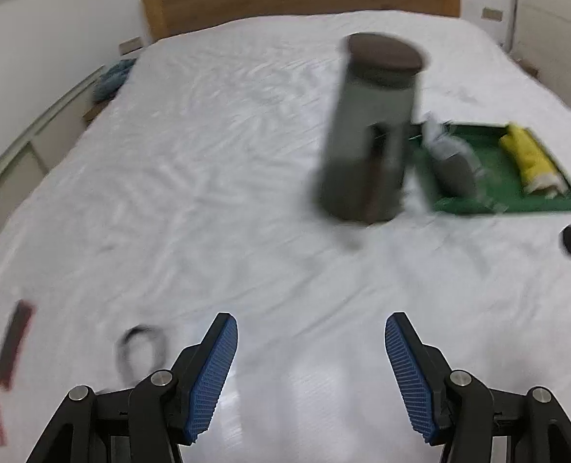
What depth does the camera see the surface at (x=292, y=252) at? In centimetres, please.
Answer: ~36cm.
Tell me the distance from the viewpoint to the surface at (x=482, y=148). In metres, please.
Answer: ~0.46m.
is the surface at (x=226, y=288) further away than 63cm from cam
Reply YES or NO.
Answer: NO.
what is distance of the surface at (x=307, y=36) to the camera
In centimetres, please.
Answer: ~98cm.
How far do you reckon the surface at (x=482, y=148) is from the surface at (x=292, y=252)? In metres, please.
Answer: ~0.41m.
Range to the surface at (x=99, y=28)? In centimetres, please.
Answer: ~127cm.
